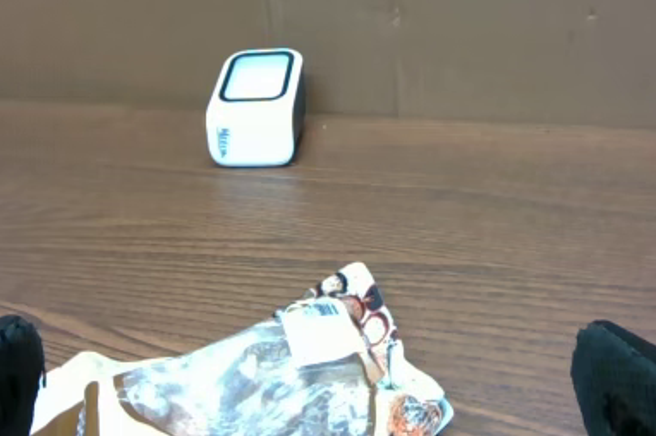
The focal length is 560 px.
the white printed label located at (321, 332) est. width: 3.8 cm
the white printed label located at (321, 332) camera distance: 30.9 cm
